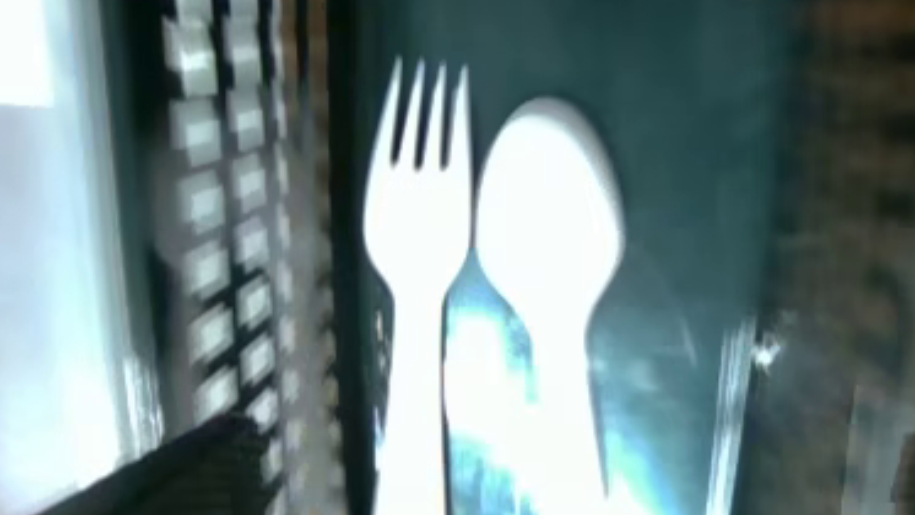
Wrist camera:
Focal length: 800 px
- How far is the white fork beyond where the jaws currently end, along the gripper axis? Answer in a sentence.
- The gripper's remaining advance to be level with the white fork is 11.8 centimetres.
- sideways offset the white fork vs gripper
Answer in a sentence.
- The left/right displacement of the white fork relative to the tool tip is 4.2 centimetres to the left.
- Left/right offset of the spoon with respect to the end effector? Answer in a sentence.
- The side-to-side move that centers the gripper on the spoon is 0.8 centimetres to the left.
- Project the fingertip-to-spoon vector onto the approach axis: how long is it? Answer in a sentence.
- Moving straight along its axis, the tool tip reaches the level of the spoon after 11.9 centimetres.
